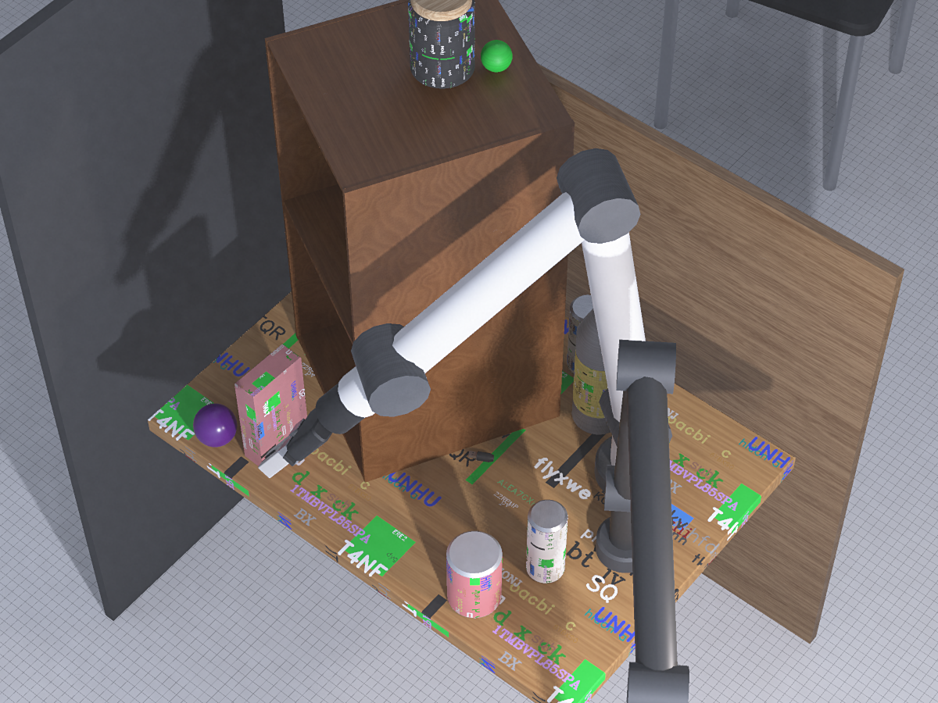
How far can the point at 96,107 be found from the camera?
3.004 m

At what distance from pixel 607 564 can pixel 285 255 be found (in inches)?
37.35

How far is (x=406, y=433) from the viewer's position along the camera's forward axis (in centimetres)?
302.4

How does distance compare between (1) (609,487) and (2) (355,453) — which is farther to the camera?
(2) (355,453)

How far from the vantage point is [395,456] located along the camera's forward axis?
305.5 centimetres

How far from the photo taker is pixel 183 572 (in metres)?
3.879

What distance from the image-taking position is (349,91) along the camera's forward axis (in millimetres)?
2701

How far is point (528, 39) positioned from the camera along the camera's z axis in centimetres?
471.9

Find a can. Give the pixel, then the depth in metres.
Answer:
(474, 574), 2.851 metres

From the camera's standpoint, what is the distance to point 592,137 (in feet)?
10.693

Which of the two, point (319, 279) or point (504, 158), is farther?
point (319, 279)

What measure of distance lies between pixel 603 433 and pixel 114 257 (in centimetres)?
77.4

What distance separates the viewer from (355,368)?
2.656 m

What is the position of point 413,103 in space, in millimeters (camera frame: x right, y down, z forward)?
(-68, -307, 2688)

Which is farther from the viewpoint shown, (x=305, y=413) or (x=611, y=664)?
(x=305, y=413)

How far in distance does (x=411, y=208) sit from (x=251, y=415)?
482 millimetres

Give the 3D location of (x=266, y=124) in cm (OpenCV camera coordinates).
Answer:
(-31.6, -35.4, 338.2)

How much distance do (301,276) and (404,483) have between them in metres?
0.337
